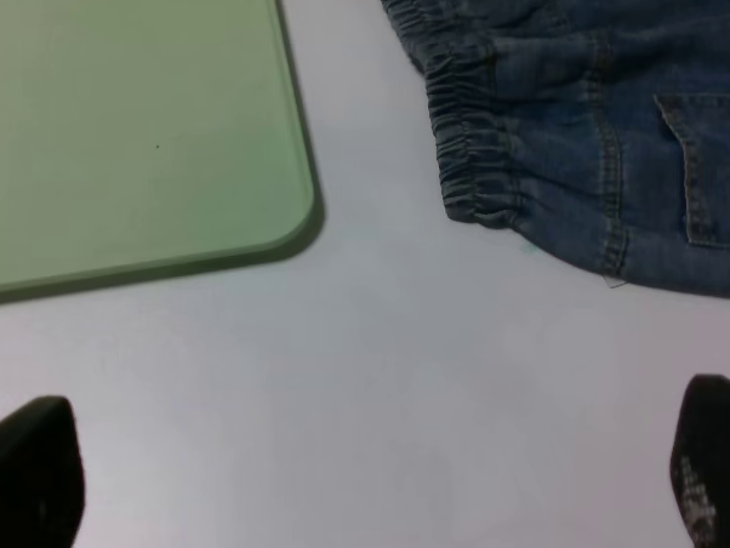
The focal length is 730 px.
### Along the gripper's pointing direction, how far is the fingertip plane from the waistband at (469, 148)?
Approx. 27.0 cm.

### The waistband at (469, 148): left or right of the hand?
Right.

